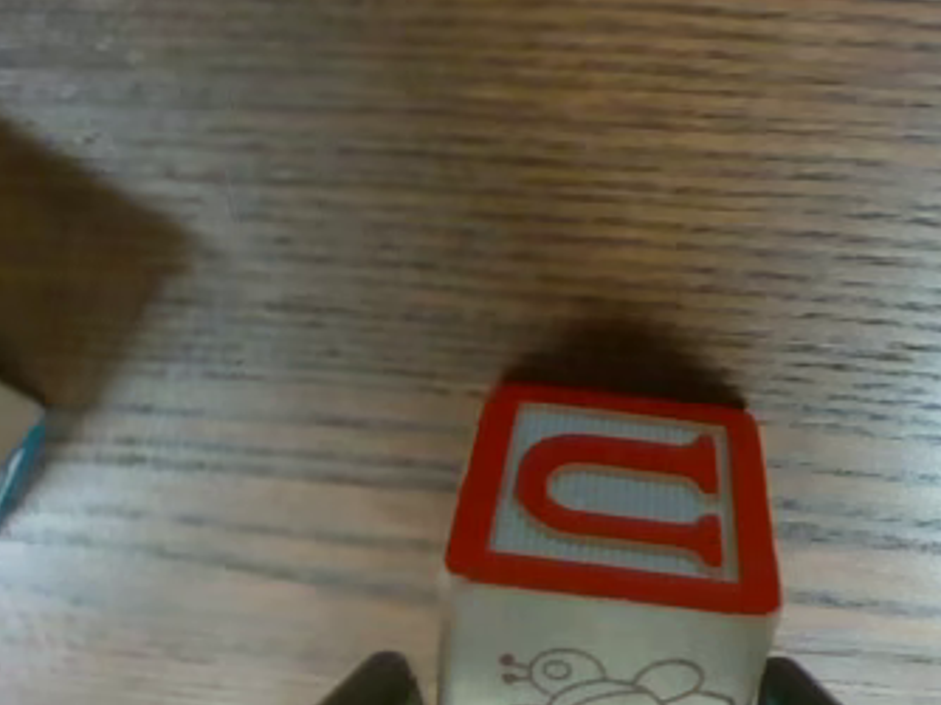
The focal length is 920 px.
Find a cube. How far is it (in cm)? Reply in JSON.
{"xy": [615, 576], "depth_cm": 8.1}
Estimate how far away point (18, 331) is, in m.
0.103
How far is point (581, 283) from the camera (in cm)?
9.5
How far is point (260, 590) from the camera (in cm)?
12.4
